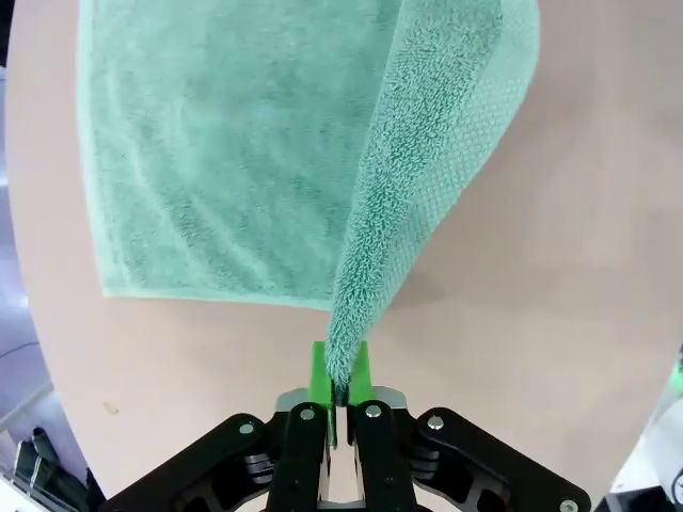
Q1. Along the viewing direction, how far away is the spot at pixel column 174, row 421? No need to be exact.
A1. 32 cm

Q2. Does the spot at pixel column 176, row 112 lie beyond 30 cm of the camera?
A2. no

Q3. Looking at this photo, what's the depth of the spot at pixel column 165, row 418? No need to be exact.
A3. 32 cm

Q4. what is distance of the spot at pixel column 252, row 232 to the camera
No need to be exact.
A4. 24 cm

Q5. What's the as-the-crow-flies distance from the spot at pixel column 432, row 435 to the spot at pixel column 252, row 232? No need to be exact.
A5. 18 cm

Q6. From the spot at pixel column 174, row 421, how far is the spot at pixel column 176, row 112? No need to be exact.
A6. 27 cm

